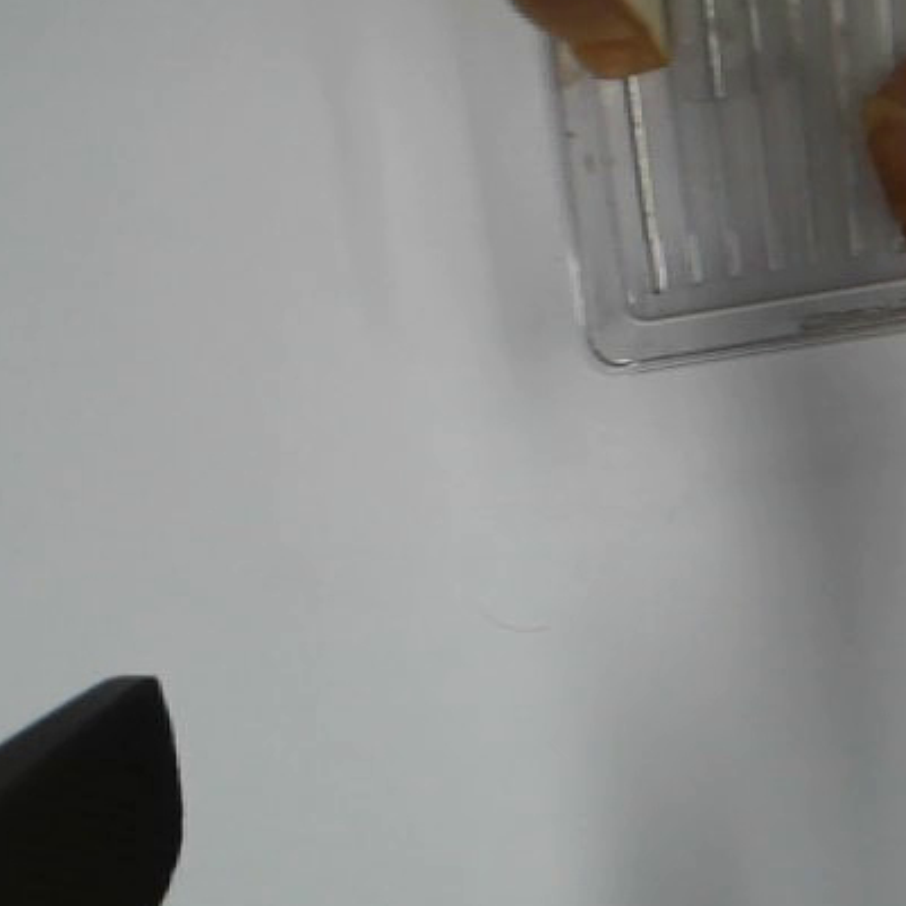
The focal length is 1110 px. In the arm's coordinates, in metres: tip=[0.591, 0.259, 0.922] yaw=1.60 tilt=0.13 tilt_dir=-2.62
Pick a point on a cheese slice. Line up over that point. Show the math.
Cheese slice: at (595, 7)
Going straight down, the gripper lands at: (649, 397)
Gap right in the picture ≈ -0.011 m
Gap up in the picture ≈ 0.091 m
Picture right, in the arm's axes = (cos(yaw), sin(yaw)) = (cos(1.60), sin(1.60)) = (-0.029, 1.000)
Picture up, in the arm's axes = (-sin(yaw), cos(yaw)) = (-1.000, -0.029)
Move = gap right · picture right + gap up · picture up = -0.011 · (-0.029, 1.000) + 0.091 · (-1.000, -0.029) = (-0.091, -0.014) m
New position = tip + move = (0.591, 0.259) + (-0.091, -0.014) = (0.500, 0.245) m
Distance to move = √((-0.091)² + (-0.014)²) = 0.092 m
Lined up before moving (within 0.02 m)? 0.092 ≥ 0.02, so no
